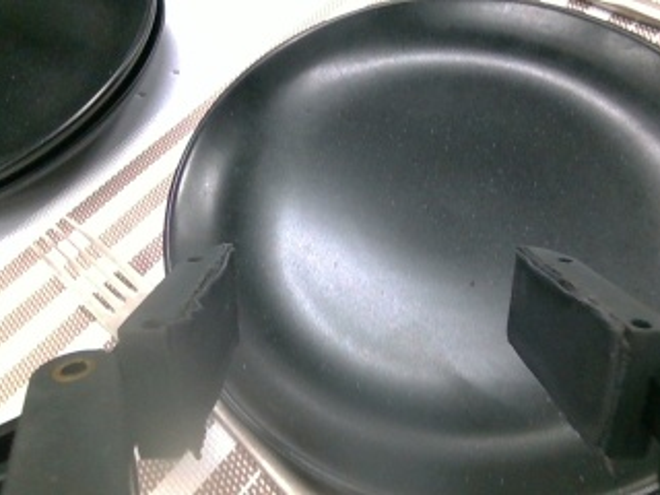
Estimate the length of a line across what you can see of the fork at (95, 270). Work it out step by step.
Physical size ≈ 2.1 cm
Edge pixels: (74, 291), (111, 255)
Size in pixels = sqrt((111 - 74)^2 + (291 - 255)^2) = 52 px
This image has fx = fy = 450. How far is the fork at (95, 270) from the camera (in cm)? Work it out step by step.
Distance = focal length * physical size / size in pixels = 450 * 2.1 / 52 = 18.2 cm
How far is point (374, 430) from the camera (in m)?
0.13
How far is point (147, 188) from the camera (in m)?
0.21
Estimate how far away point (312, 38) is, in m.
0.21
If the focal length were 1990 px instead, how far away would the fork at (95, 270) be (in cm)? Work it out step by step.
Distance = focal length * physical size / size in pixels = 1990 * 2.1 / 52 = 80.4 cm
